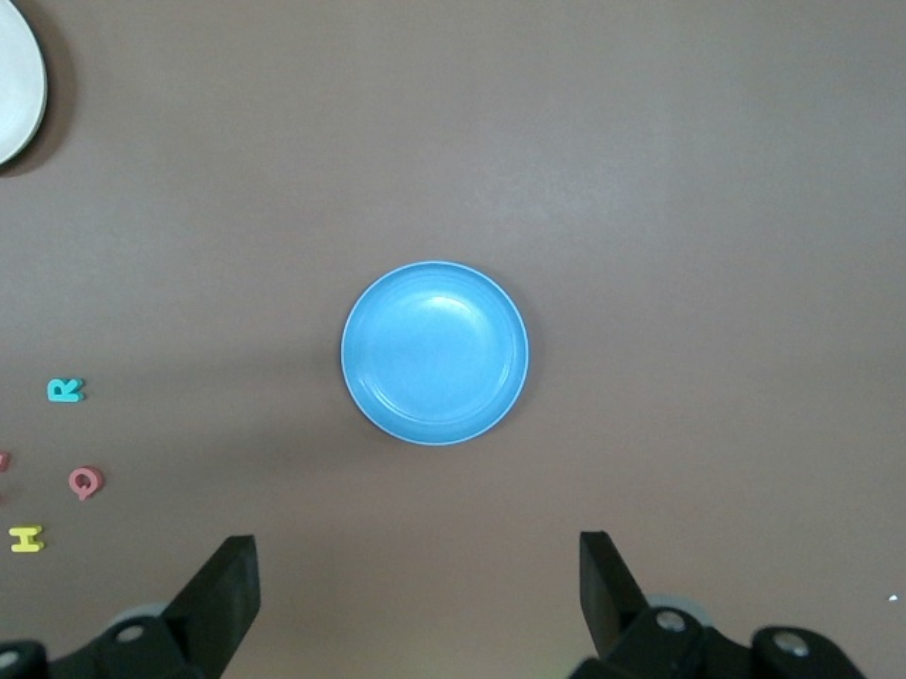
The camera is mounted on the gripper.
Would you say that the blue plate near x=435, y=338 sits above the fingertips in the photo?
Yes

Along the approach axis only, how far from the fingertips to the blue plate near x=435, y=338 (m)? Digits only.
0.434

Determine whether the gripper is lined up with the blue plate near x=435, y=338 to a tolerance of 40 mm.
Yes

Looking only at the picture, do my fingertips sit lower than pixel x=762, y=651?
No

